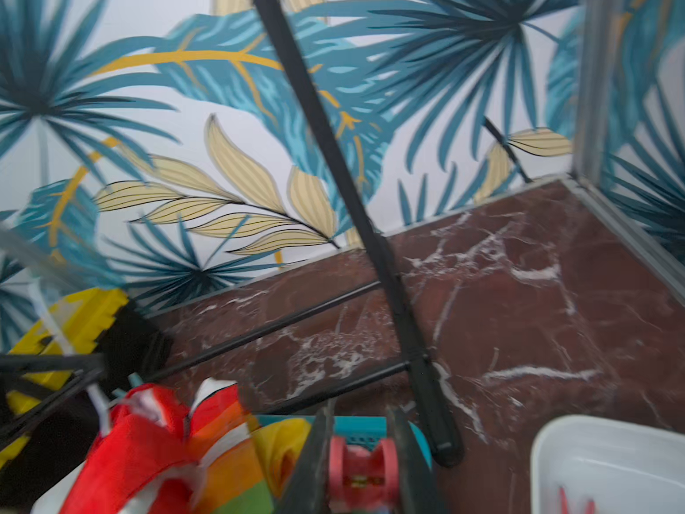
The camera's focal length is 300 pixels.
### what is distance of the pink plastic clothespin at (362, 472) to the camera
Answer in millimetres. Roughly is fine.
71 millimetres

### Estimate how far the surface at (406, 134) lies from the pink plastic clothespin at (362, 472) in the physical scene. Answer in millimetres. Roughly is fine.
570 millimetres

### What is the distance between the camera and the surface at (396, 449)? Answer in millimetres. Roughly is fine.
72 millimetres

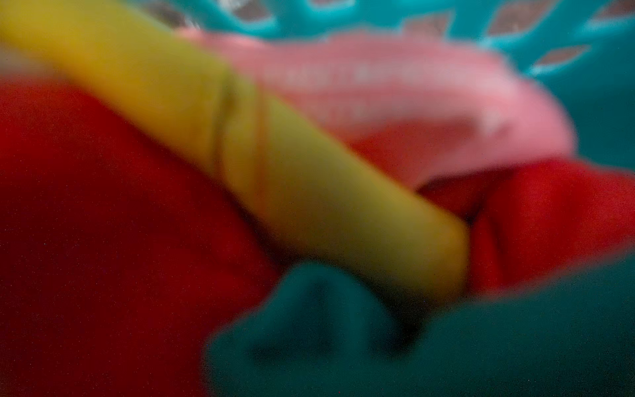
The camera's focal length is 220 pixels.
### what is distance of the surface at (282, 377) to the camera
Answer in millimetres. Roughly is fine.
54 millimetres

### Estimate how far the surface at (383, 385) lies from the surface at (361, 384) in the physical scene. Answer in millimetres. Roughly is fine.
8 millimetres

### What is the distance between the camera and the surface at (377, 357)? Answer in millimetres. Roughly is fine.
56 millimetres

